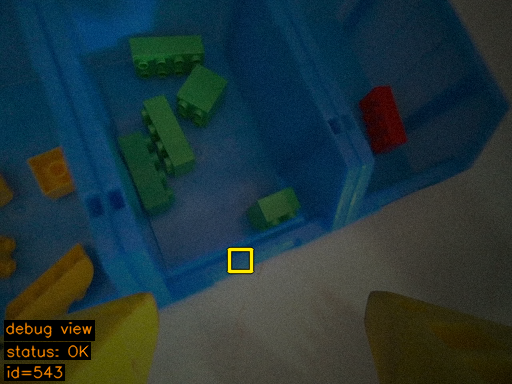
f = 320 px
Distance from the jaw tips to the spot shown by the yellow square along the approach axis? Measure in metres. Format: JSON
{"answer_m": 0.116}
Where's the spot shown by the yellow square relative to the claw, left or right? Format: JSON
{"answer": "left"}
